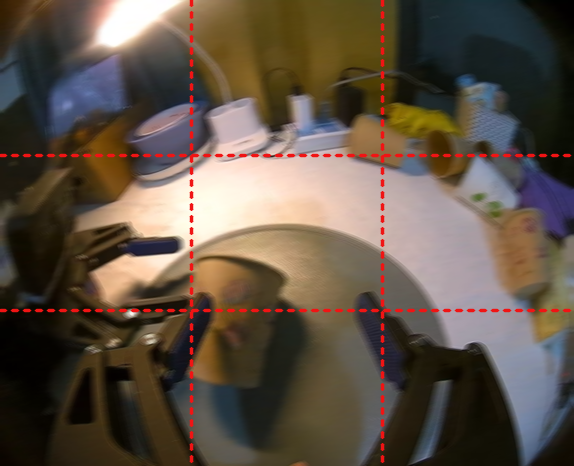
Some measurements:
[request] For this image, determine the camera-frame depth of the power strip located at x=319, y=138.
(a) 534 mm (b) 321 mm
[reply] b
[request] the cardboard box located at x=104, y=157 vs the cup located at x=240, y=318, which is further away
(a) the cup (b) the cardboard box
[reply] b
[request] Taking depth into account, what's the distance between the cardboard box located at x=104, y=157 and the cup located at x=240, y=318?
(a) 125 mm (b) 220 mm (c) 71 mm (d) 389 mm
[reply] d
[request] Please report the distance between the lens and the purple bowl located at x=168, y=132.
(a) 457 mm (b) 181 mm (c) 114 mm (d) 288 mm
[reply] d
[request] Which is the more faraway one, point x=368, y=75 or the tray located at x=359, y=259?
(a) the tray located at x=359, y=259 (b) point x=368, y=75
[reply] b
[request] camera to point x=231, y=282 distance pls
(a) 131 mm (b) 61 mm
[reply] a
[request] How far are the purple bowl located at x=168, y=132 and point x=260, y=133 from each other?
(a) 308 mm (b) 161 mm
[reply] b
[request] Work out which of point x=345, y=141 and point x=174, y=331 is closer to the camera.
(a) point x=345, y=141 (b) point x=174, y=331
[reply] b
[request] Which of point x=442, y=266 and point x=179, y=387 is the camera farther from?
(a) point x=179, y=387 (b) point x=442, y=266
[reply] b
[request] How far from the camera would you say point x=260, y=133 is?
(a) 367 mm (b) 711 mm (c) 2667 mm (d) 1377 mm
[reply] a
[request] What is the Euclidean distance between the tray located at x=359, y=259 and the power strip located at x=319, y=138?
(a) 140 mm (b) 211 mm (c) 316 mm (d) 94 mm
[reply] b
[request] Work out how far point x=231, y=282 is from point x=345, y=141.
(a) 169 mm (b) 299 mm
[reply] b
